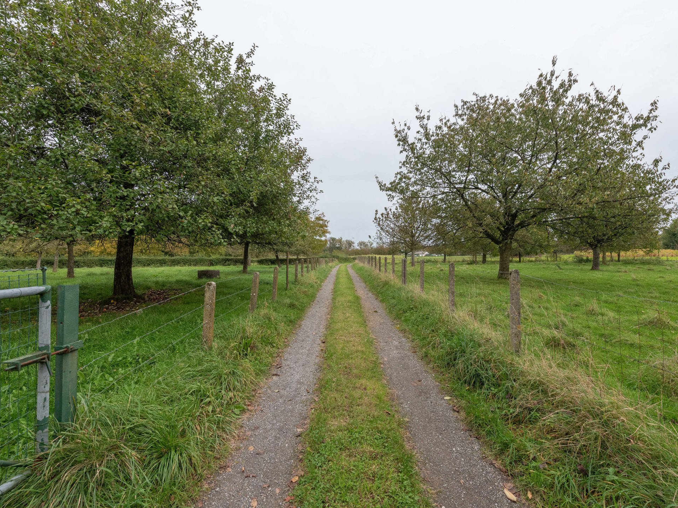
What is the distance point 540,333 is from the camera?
5864mm

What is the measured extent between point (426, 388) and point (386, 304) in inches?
249

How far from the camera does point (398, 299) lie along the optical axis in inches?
402

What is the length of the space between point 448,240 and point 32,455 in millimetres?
19879

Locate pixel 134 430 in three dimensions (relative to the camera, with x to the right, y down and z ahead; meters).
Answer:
(-2.14, 1.86, 2.97)

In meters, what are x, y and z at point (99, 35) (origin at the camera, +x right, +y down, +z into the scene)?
(-6.58, -6.04, 7.81)

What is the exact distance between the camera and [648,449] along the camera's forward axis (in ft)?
8.28

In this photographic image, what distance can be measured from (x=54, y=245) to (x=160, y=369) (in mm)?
19799

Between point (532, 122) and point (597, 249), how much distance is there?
20.1 metres

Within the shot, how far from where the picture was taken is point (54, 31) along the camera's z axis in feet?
24.1

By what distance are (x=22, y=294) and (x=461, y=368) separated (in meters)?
5.45

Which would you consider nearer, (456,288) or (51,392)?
(51,392)

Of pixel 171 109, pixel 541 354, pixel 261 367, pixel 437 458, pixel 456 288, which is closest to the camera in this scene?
pixel 437 458

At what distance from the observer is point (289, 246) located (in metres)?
23.9

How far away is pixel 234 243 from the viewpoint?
1065cm

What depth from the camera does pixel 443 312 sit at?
6911 millimetres

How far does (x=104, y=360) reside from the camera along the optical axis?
5056 mm

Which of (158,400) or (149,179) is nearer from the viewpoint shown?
(158,400)

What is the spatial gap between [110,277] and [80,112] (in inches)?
569

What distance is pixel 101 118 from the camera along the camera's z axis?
24.5 ft

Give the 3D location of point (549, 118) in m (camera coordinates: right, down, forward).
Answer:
(10.13, -6.49, 13.07)

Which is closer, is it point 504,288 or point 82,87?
point 82,87

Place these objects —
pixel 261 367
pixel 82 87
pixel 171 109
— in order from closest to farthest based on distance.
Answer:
pixel 261 367 → pixel 82 87 → pixel 171 109
